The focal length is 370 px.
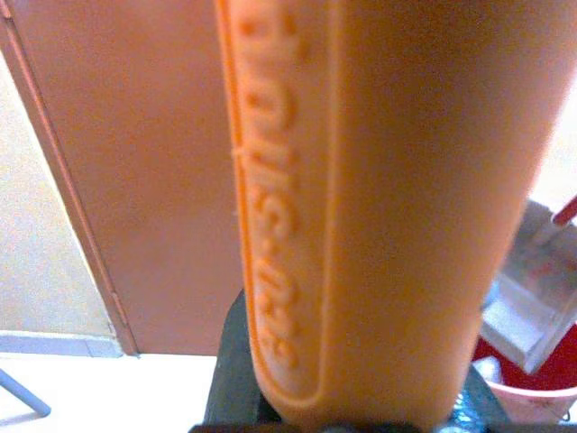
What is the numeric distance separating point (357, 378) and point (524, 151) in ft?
0.140

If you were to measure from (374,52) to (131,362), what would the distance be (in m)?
1.170

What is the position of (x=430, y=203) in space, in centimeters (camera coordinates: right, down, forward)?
(1.8, -0.2, 4.8)

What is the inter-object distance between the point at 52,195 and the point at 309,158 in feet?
2.986

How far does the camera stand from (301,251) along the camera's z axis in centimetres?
5.5

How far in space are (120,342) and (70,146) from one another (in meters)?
0.573

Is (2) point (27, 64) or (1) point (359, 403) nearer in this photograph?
(1) point (359, 403)

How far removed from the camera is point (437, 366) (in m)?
0.061

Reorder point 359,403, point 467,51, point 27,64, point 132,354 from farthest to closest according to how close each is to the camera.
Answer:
1. point 132,354
2. point 27,64
3. point 359,403
4. point 467,51

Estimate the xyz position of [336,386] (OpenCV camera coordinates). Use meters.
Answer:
(0.007, 0.029, 0.062)

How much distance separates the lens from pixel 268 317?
0.213 feet

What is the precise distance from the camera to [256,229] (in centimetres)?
6.0

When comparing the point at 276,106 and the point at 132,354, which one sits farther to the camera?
the point at 132,354

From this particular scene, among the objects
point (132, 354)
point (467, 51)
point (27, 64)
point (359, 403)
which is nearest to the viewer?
point (467, 51)

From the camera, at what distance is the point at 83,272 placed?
90.2cm

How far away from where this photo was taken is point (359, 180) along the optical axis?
48 mm

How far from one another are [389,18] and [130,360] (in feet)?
3.868

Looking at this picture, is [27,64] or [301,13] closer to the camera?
[301,13]

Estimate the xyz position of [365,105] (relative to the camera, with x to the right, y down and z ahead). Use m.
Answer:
(0.009, -0.014, 0.045)

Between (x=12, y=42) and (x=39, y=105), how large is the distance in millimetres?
105

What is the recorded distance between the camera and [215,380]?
73 millimetres

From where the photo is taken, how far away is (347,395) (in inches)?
2.45

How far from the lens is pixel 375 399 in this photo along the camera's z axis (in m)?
0.062
